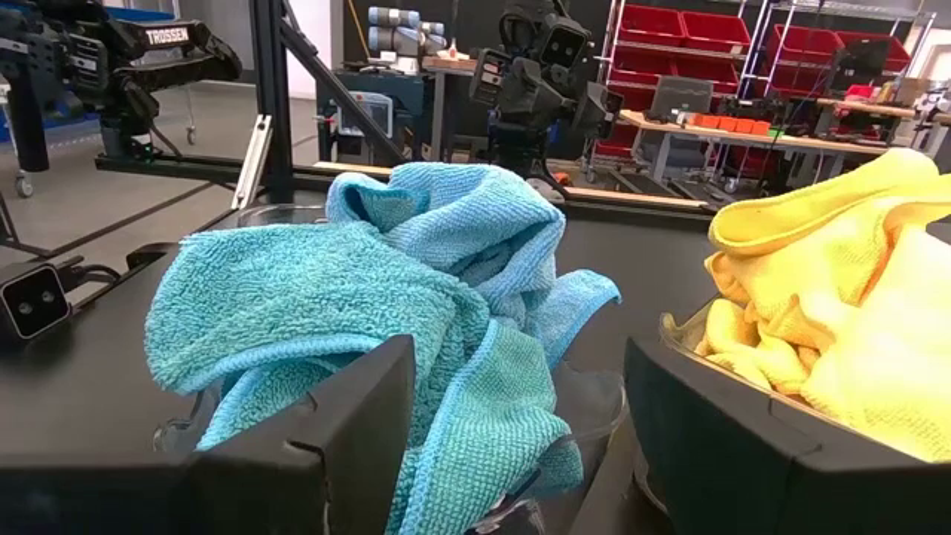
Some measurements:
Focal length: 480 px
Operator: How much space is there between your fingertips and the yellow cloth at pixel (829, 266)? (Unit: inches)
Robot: I estimate 9.6 in.
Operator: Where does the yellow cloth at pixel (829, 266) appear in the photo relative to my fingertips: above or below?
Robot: The yellow cloth at pixel (829, 266) appears above the fingertips in the photo.
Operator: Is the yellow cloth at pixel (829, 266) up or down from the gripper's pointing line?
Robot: It's down.
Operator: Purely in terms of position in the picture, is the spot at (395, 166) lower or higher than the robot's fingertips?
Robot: The spot at (395, 166) is higher in the picture.
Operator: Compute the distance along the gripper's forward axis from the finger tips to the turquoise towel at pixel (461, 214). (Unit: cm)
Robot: It's 11.9 cm.
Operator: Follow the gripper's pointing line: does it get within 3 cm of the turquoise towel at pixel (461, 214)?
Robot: yes
